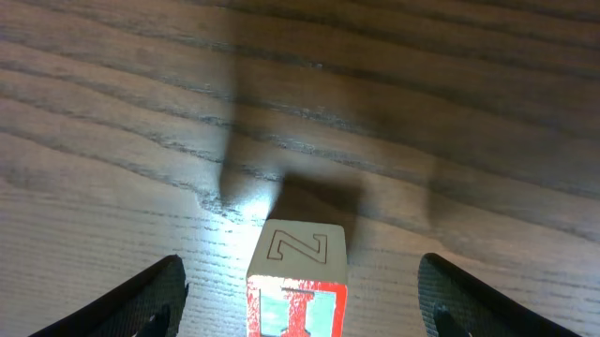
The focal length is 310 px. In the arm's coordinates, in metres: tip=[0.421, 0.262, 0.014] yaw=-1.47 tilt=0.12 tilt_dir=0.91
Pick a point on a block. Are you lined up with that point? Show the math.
Block: at (296, 277)
Spot straight below the gripper: (296, 278)
Offset right in the picture ≈ 0.001 m
Offset up in the picture ≈ 0.006 m
Picture right, in the arm's axes = (cos(yaw), sin(yaw)) = (cos(-1.47), sin(-1.47)) = (0.101, -0.995)
Picture up, in the arm's axes = (-sin(yaw), cos(yaw)) = (0.995, 0.101)
Move = offset right × picture right + offset up × picture up = 0.001 × (0.101, -0.995) + 0.006 × (0.995, 0.101) = (0.006, 0.000) m
Goal = tip + move = (0.421, 0.262) + (0.006, 0.000) = (0.427, 0.262) m
Length of the move = √(0.006² + 0.000²) = 0.006 m
Lined up (within 0.02 m)? 0.006 < 0.02, so yes
